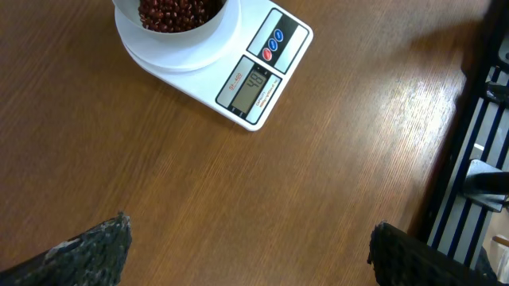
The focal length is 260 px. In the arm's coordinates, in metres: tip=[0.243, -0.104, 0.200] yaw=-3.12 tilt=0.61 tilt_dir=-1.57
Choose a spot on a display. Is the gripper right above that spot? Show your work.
Display: pixel (255, 82)
Where the gripper would land: (251, 200)
Offset right in the image ≈ 0.003 m
Offset up in the image ≈ 0.139 m
Image right, in the arm's axes = (cos(yaw), sin(yaw)) = (cos(-3.12), sin(-3.12)) = (-1.000, -0.022)
Image up, in the arm's axes = (-sin(yaw), cos(yaw)) = (0.022, -1.000)
Move = offset right × image right + offset up × image up = 0.003 × (-1.000, -0.022) + 0.139 × (0.022, -1.000) = (0.000, -0.139) m
Goal = tip + move = (0.243, -0.104) + (0.000, -0.139) = (0.243, -0.243) m
Distance to move = √(0.000² + (-0.139)²) = 0.139 m
Lined up (within 0.02 m)? 0.139 ≥ 0.02, so no
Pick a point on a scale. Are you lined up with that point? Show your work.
Scale: pixel (231, 68)
Where the gripper would land: (251, 200)
Offset right in the image ≈ -0.027 m
Offset up in the image ≈ 0.154 m
Image right, in the arm's axes = (cos(yaw), sin(yaw)) = (cos(-3.12), sin(-3.12)) = (-1.000, -0.022)
Image up, in the arm's axes = (-sin(yaw), cos(yaw)) = (0.022, -1.000)
Move = offset right × image right + offset up × image up = -0.027 × (-1.000, -0.022) + 0.154 × (0.022, -1.000) = (0.030, -0.153) m
Goal = tip + move = (0.243, -0.104) + (0.030, -0.153) = (0.273, -0.257) m
Distance to move = √(0.030² + (-0.153)²) = 0.156 m
Lined up (within 0.02 m)? 0.156 ≥ 0.02, so no
